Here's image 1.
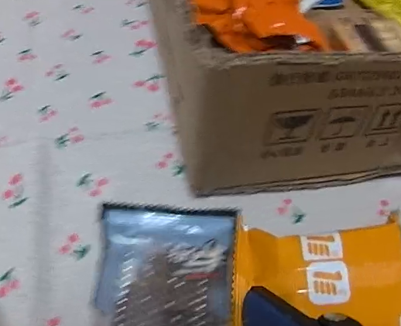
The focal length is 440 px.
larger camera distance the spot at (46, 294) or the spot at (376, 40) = The spot at (376, 40)
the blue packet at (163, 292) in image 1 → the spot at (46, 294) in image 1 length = 1.8 inches
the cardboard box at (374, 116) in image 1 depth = 6.8 inches
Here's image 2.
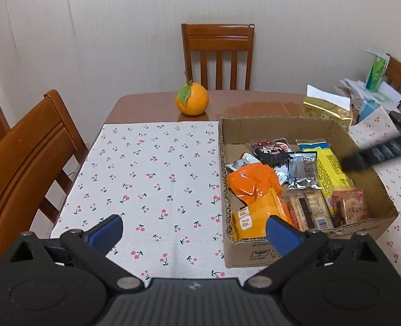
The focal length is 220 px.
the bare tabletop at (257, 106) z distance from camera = 22.6 inches
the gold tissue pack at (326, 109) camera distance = 18.1 inches
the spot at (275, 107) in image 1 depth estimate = 6.2 inches
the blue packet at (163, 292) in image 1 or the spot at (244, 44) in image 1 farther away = The spot at (244, 44) in image 1
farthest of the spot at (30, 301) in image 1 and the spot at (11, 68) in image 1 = The spot at (11, 68) in image 1
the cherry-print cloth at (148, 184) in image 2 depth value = 14.7 inches
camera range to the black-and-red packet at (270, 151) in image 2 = 14.5 inches
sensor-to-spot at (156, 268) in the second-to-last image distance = 6.8 inches
